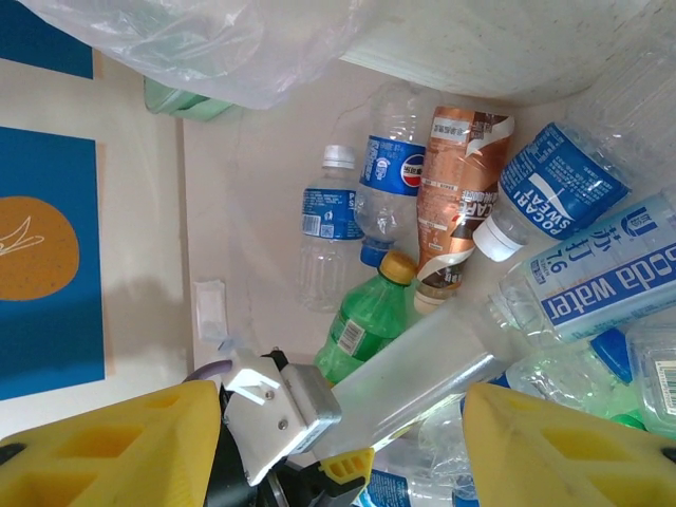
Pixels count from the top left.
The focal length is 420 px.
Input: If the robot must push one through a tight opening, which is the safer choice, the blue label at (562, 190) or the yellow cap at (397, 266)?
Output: the yellow cap
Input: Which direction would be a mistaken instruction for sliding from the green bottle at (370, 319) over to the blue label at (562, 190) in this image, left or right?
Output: left
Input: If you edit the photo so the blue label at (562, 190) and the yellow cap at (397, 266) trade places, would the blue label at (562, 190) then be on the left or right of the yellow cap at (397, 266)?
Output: left
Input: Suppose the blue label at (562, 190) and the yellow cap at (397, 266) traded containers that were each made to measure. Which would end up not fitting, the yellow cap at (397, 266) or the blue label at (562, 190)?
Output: the blue label
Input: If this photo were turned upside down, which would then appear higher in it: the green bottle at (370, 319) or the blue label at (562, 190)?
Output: the green bottle
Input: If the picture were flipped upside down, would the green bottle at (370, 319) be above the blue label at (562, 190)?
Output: yes
